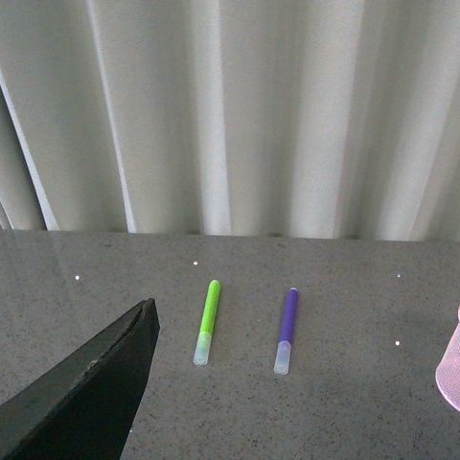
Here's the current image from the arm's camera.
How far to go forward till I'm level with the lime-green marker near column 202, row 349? ~240 mm
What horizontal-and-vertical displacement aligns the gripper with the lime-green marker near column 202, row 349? left: 91 mm, then down: 266 mm
